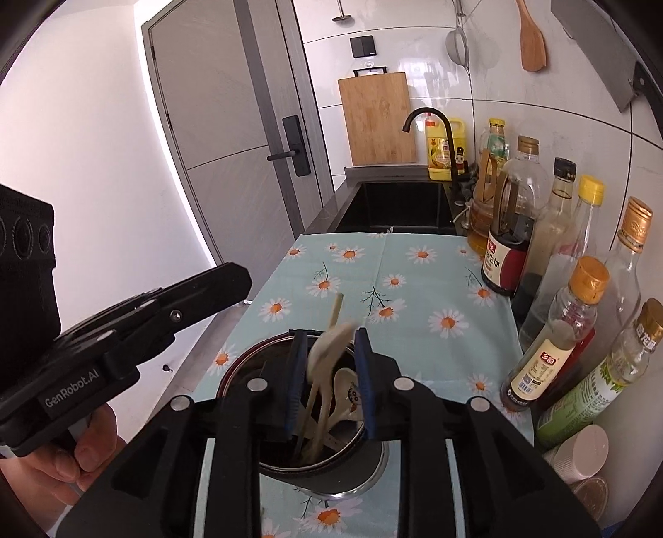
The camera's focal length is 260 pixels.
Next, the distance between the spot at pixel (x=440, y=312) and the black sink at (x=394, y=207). 65.2 centimeters
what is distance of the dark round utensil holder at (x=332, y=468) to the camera 10.3 centimeters
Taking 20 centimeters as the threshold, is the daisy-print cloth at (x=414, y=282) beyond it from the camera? yes
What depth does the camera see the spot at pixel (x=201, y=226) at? 146.6 centimeters
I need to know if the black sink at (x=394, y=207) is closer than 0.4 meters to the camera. no
